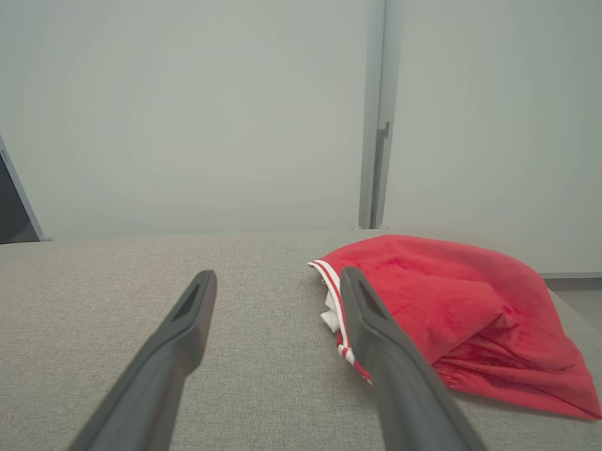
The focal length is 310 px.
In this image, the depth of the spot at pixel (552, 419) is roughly 237 mm.
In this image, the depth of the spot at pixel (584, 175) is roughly 845 mm.
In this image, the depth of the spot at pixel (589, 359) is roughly 294 mm.
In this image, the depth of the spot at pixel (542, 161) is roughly 826 mm.
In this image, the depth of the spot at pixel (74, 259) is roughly 487 mm.
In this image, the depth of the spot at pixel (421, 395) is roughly 63 mm.
